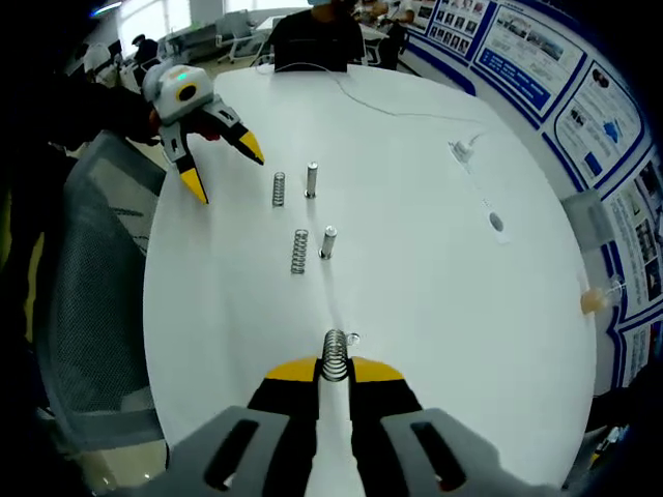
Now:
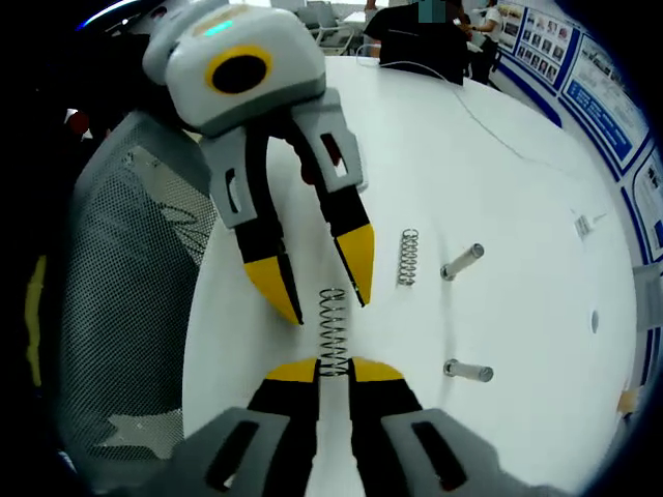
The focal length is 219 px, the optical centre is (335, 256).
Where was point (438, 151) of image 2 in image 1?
[310, 126]
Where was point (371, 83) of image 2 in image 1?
[266, 87]
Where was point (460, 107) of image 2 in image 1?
[339, 90]
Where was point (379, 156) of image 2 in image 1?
[264, 139]
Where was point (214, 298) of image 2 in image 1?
[162, 249]
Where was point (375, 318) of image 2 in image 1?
[263, 231]
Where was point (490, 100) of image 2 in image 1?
[374, 79]
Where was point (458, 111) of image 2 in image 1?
[335, 93]
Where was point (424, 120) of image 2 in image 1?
[302, 107]
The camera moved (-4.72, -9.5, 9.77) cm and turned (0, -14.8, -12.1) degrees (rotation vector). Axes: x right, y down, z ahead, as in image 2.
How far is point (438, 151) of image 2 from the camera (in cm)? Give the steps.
Match in image 1: (310, 126)
Lens distortion: too large to triangulate
Depth by eye ≈ 25.5 cm
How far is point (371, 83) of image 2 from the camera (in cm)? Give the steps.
Match in image 1: (266, 87)
Lens distortion: too large to triangulate
Depth by eye ≈ 34.0 cm
